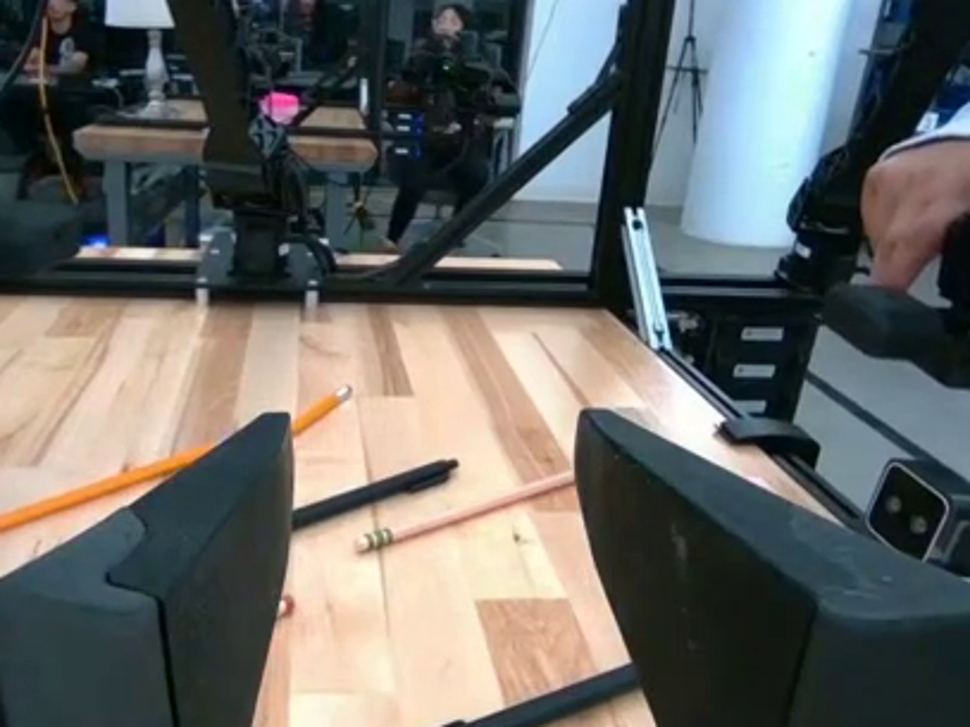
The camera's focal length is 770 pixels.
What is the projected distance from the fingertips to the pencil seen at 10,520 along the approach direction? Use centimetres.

24.8 cm in the pointing direction.

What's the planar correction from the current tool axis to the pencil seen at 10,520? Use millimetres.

It's 203 mm left and 187 mm down.

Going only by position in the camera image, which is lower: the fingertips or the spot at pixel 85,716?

The spot at pixel 85,716 is lower in the camera image.

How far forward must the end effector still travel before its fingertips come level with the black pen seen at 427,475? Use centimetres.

31.2 cm in the pointing direction.

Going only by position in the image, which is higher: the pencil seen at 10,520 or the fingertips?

The fingertips are higher in the image.

